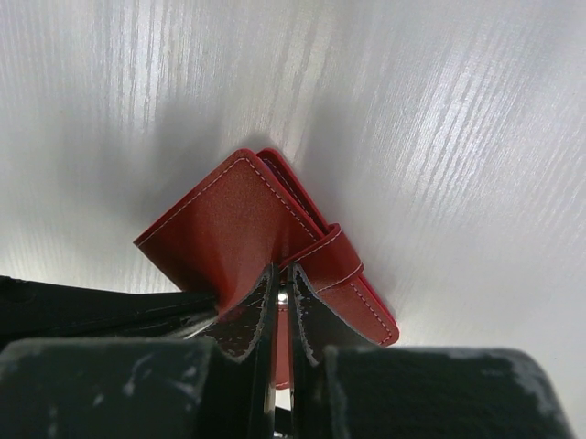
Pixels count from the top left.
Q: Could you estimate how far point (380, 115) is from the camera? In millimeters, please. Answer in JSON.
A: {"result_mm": 126}
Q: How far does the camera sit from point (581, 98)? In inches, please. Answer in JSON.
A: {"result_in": 4.5}
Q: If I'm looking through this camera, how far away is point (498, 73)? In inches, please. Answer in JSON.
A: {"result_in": 4.5}
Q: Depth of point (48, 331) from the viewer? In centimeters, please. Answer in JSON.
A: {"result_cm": 10.3}
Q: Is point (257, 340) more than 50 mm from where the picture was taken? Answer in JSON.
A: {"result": true}
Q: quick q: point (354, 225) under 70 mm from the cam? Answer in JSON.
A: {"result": false}
